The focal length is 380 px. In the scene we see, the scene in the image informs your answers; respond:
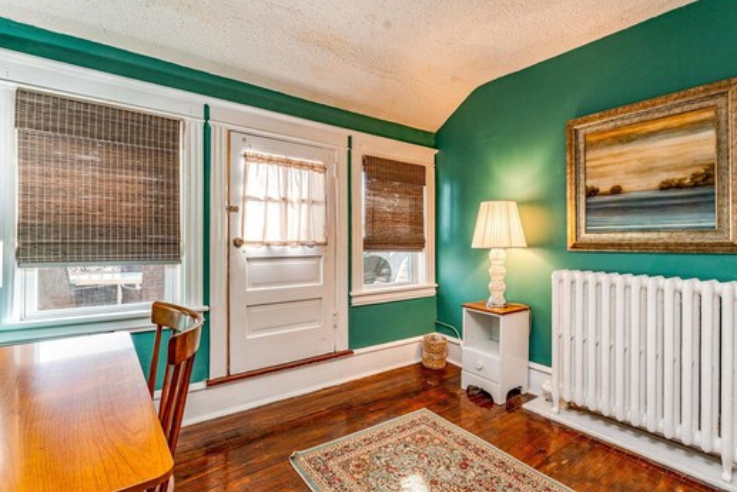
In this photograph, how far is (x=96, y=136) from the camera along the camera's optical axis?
2216 mm

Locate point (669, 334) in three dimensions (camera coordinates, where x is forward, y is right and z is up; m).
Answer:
(1.97, 1.59, -0.46)

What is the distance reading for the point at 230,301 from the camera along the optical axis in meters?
2.66

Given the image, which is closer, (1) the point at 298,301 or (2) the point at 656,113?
(2) the point at 656,113

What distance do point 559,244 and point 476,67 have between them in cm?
148

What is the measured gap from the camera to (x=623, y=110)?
2.30m

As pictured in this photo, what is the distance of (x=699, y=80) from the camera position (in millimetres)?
2043

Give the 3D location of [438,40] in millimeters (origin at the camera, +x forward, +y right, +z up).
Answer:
(2523, 469, 1367)

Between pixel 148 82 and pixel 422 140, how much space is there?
228 centimetres

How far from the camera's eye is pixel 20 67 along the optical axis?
2.04 m

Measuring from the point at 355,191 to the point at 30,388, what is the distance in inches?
96.2

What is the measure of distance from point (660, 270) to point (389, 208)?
6.65ft

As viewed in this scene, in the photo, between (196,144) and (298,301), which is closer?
(196,144)

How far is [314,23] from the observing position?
230 cm

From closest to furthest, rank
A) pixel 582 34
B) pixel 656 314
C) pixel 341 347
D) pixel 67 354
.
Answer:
1. pixel 67 354
2. pixel 656 314
3. pixel 582 34
4. pixel 341 347

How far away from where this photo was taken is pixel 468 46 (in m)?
2.61

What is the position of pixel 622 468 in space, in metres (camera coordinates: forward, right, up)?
(1.92, 1.30, -1.13)

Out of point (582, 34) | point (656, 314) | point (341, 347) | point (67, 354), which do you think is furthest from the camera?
point (341, 347)

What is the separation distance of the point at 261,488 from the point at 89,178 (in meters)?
1.89

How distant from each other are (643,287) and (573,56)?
163cm

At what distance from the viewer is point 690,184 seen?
205 centimetres

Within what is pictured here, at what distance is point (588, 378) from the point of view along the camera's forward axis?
7.62 feet
